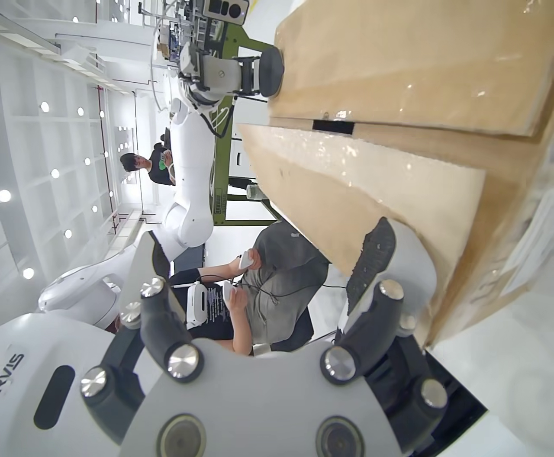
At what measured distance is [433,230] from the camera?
8.2cm

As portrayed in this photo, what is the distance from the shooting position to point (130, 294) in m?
0.08

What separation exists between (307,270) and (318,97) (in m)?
0.66

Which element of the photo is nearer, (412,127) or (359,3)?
(412,127)

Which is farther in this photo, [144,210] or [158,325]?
[144,210]

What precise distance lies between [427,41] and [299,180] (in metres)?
0.12

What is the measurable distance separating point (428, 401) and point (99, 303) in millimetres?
518

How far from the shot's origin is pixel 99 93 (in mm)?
5400

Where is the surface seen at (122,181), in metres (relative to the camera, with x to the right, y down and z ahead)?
(-4.347, -1.161, 6.018)

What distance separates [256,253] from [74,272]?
1.665ft

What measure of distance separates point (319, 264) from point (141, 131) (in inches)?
269.92

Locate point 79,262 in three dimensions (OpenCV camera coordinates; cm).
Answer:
(-467.8, 102.9, 488.8)

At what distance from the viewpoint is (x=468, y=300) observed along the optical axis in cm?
9.7

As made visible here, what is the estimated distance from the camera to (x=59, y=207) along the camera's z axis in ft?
14.39

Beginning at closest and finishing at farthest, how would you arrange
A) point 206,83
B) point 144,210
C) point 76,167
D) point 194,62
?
point 194,62
point 206,83
point 76,167
point 144,210

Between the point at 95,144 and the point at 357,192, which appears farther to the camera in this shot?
the point at 95,144

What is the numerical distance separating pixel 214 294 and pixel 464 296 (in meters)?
0.91

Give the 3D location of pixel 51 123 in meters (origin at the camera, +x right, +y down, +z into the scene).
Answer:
(-4.666, -2.106, 4.073)

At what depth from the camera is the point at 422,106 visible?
0.342ft

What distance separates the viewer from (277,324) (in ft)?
2.60

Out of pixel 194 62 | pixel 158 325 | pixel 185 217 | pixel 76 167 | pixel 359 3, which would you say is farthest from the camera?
pixel 76 167

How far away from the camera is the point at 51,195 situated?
4183mm

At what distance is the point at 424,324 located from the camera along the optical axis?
104 mm
